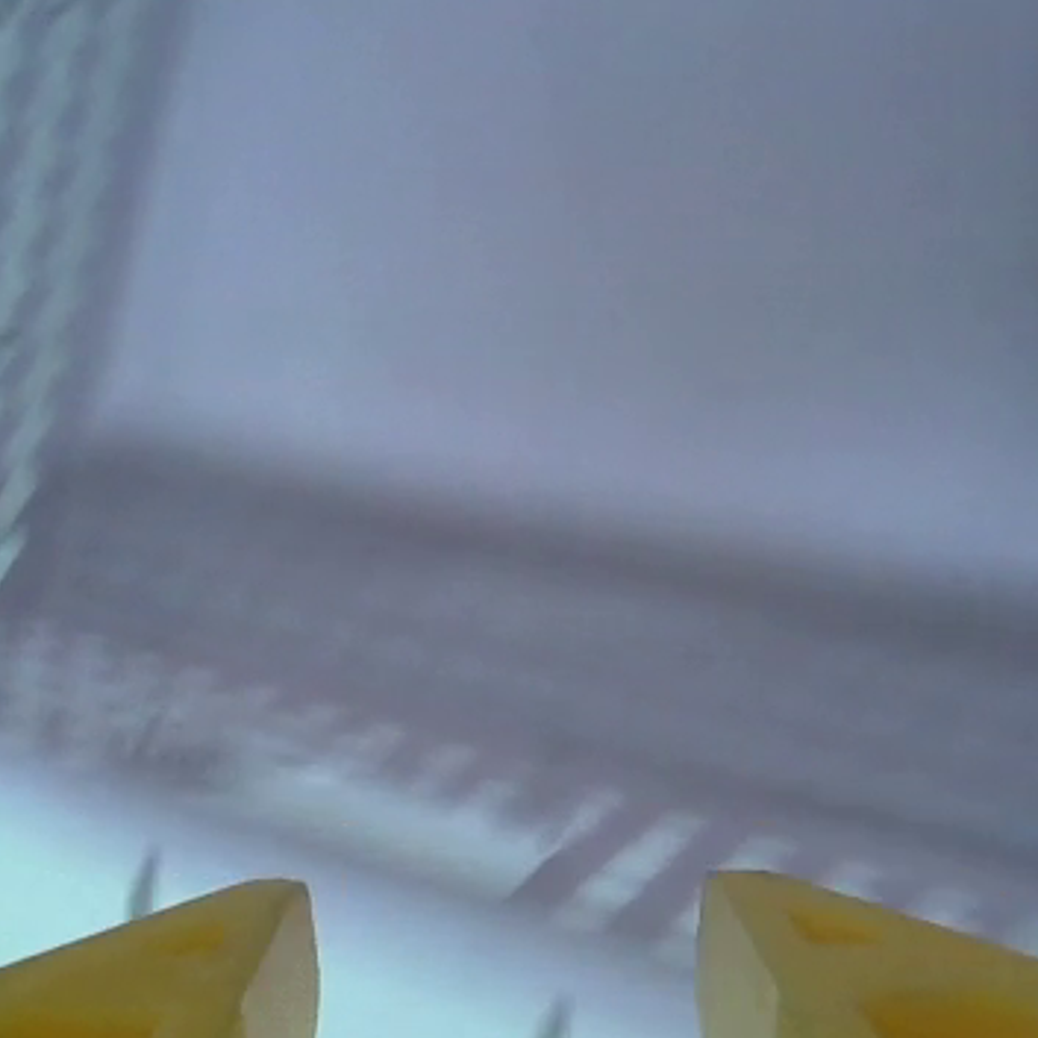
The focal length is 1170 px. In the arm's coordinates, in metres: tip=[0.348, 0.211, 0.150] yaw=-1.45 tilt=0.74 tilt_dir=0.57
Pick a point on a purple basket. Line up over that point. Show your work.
Purple basket: pixel (718, 233)
Where the gripper would land: (770, 815)
Gap right in the picture ≈ -0.002 m
Gap up in the picture ≈ 0.113 m
Picture right, in the arm's axes = (cos(yaw), sin(yaw)) = (cos(-1.45), sin(-1.45)) = (0.121, -0.993)
Picture up, in the arm's axes = (-sin(yaw), cos(yaw)) = (0.993, 0.121)
Move = gap right × picture right + gap up × picture up = -0.002 × (0.121, -0.993) + 0.113 × (0.993, 0.121) = (0.112, 0.016) m
Target = tip + move = (0.348, 0.211) + (0.112, 0.016) = (0.460, 0.227) m
Length of the move = √(0.112² + 0.016²) = 0.113 m
Lined up already (within 0.02 m)? 0.113 ≥ 0.02, so no
